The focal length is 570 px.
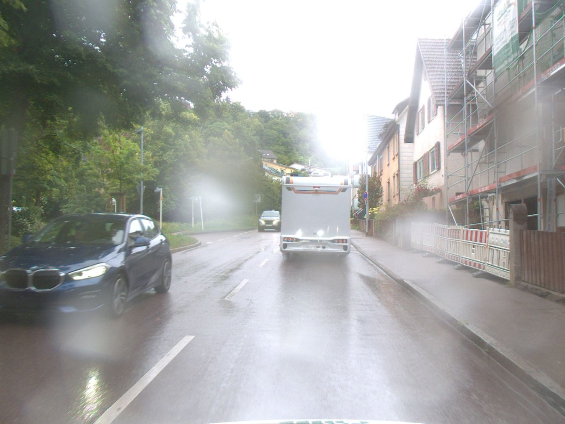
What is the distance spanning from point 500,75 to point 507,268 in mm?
9804

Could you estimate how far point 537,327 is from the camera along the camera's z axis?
7.06 meters

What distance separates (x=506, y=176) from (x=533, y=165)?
1.96 metres

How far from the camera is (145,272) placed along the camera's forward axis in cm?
916

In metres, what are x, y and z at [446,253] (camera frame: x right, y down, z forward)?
(5.05, 1.23, 17.43)

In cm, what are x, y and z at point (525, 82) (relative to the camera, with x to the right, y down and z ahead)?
(736, -374, 1709)

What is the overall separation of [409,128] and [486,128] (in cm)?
1644

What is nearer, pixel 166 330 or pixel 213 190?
pixel 166 330

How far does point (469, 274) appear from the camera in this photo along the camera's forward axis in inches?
524

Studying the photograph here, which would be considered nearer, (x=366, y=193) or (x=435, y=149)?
(x=435, y=149)

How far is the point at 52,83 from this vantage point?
12.7m

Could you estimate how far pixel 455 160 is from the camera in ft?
88.2

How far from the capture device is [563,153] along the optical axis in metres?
15.6

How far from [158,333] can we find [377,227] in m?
27.8

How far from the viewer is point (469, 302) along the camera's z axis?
899cm

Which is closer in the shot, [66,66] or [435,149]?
[66,66]

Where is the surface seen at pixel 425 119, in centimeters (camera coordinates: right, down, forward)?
(797, -492, 3150)

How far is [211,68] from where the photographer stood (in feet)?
44.9

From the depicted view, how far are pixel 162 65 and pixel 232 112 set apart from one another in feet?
6.93

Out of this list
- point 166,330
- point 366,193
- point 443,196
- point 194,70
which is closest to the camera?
point 166,330

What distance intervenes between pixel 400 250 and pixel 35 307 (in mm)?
16764

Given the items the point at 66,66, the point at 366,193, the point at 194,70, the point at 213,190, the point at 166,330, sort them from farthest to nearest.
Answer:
the point at 213,190
the point at 366,193
the point at 194,70
the point at 66,66
the point at 166,330

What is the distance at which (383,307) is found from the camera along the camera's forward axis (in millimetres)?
9428
